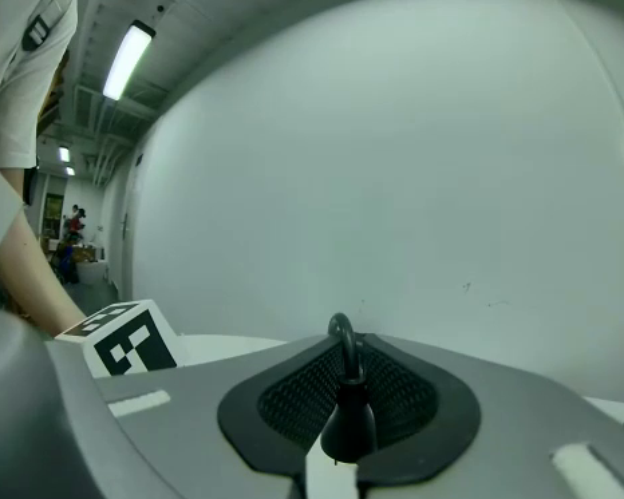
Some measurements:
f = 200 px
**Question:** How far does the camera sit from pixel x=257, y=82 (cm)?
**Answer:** 78.0

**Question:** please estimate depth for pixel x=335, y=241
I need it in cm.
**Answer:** 52.4

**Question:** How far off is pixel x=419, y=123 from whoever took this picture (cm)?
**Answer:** 40.5

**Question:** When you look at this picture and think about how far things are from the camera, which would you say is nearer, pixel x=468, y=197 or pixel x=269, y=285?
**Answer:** pixel x=468, y=197

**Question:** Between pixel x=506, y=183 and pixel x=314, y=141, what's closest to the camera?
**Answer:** pixel x=506, y=183

